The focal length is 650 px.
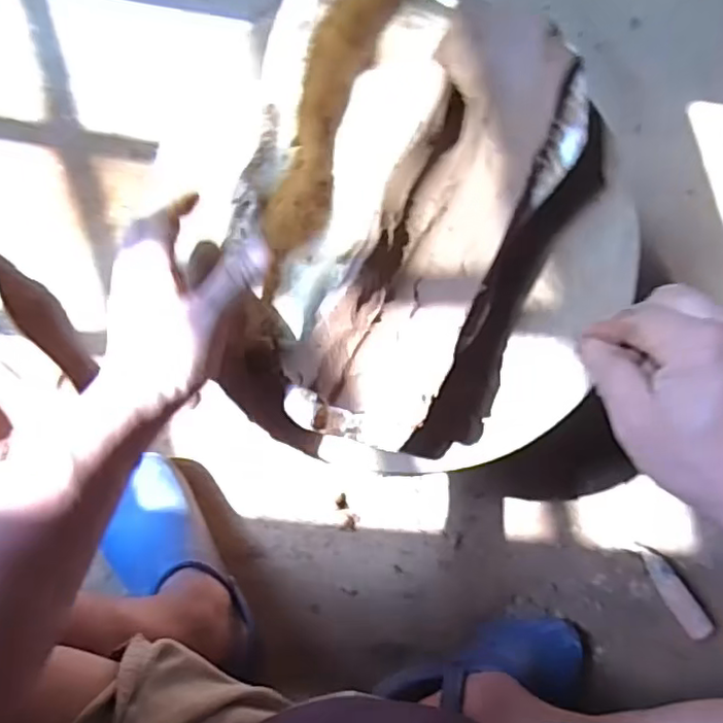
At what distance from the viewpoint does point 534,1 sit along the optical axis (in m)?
0.960

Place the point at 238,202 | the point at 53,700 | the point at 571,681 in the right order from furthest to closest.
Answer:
the point at 571,681 > the point at 238,202 > the point at 53,700

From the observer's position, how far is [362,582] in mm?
760

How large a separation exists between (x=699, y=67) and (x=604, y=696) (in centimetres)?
85.0

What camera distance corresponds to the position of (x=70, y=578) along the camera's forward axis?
1.108ft

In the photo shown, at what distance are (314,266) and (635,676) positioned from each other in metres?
0.647

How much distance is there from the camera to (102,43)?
85.1 cm

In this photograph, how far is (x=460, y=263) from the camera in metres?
0.506

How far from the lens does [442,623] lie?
0.768 meters

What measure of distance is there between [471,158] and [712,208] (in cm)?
55.9

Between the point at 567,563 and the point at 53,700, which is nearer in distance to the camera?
the point at 53,700

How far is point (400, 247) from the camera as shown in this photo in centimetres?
50.6

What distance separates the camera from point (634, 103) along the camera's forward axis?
94.5 centimetres

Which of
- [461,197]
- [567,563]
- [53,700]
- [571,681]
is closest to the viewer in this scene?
[53,700]

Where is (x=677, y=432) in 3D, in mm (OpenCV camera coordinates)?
(157, 36, 322)

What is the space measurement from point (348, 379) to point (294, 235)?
120 mm

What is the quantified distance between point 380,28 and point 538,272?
226 millimetres

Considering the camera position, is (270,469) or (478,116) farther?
(270,469)

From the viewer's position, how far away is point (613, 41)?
96.2cm

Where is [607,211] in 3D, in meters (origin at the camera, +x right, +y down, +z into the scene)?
(0.211, -0.124, 0.583)

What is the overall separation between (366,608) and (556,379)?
15.15 inches

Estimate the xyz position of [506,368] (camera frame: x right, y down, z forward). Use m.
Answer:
(0.121, 0.008, 0.547)

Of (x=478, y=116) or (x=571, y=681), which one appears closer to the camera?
(x=478, y=116)
